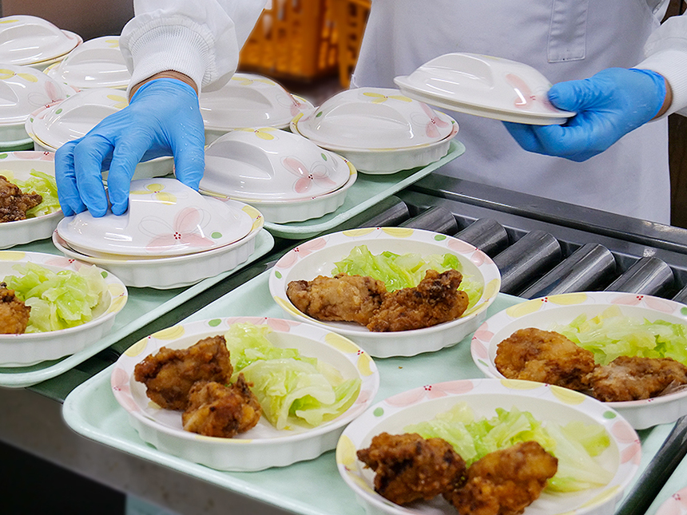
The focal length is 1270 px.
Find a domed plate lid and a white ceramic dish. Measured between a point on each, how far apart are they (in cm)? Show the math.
Domed plate lid: at (158, 223), depth ~ 106.9 cm
White ceramic dish: at (259, 437), depth ~ 85.9 cm
Difference across the image ~ 17.4 cm
Depth difference = 106.9 - 85.9 = 21.0 cm
Total distance = sqrt(difference across the image**2 + depth difference**2) = sqrt(17.4**2 + 21.0**2) = 27.3 cm
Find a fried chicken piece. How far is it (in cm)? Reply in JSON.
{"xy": [412, 466], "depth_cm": 77.9}
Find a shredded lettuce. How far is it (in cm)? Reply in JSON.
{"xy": [522, 429], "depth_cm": 82.3}
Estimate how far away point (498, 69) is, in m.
1.139
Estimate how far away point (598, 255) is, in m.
1.114
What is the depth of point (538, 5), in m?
1.362
